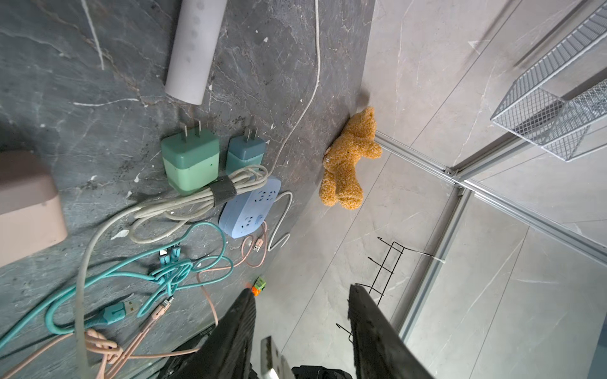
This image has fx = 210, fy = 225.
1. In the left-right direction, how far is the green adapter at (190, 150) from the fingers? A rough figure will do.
Approximately 91 mm to the left.
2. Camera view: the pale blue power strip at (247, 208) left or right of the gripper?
The pale blue power strip at (247, 208)? left.
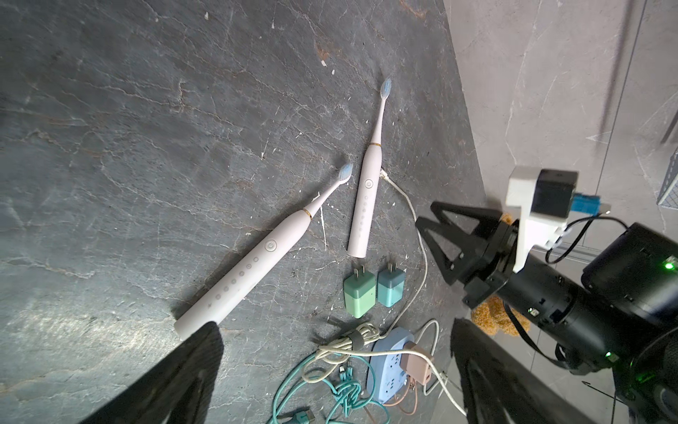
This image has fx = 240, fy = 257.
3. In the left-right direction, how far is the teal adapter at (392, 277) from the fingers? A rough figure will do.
Approximately 83 mm to the right.
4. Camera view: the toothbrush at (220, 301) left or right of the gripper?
The toothbrush at (220, 301)? left.
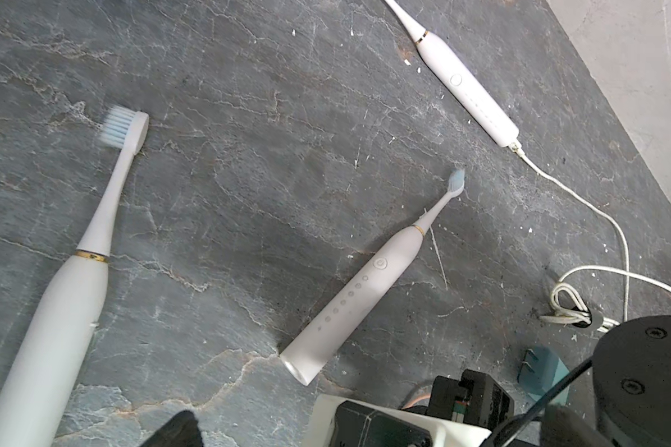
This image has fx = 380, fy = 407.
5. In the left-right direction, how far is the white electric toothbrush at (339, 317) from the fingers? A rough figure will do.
Approximately 22 mm to the left.
